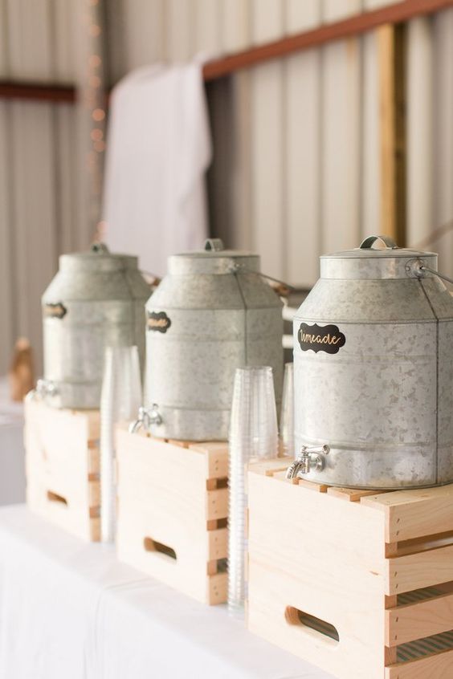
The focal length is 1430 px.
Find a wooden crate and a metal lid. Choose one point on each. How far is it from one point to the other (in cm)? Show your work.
Wooden crate: at (174, 512), depth ≈ 263.9 cm
Metal lid: at (373, 261), depth ≈ 228.5 cm
Gap across the image ≈ 55.3 cm
Depth gap = 263.9 − 228.5 = 35.4 cm
Straight-line distance = √(gap across the image² + depth gap²) = √(55.3² + 35.4²) = 65.7 cm
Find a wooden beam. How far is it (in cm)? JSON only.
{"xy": [391, 130], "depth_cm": 496.1}
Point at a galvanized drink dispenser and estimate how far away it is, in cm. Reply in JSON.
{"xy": [206, 340], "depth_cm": 261.6}
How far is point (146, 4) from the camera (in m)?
6.871
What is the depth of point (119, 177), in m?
6.780
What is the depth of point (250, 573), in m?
2.433
